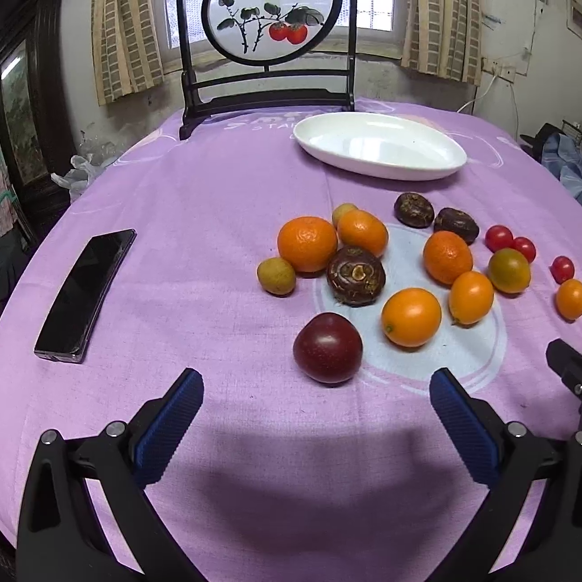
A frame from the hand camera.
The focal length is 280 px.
From the camera's view, would pushing the dark red round fruit near (x=327, y=348) on its right side make it slide toward the black phone?
A: yes
B: no
A
To guard the black phone against a sideways collision with the small orange fruit near (x=412, y=312), on which side of the black phone should a bumper go, left or right?
A: left
B: right
B
If the photo were rotated 360 degrees, which side would the small orange fruit near (x=412, y=312) end up on, left or right?
A: right
B: left
A
If this photo were rotated 90 degrees clockwise, would the cherry tomato near (x=499, y=237) end up nearer the top or bottom?
A: top
B: bottom
B
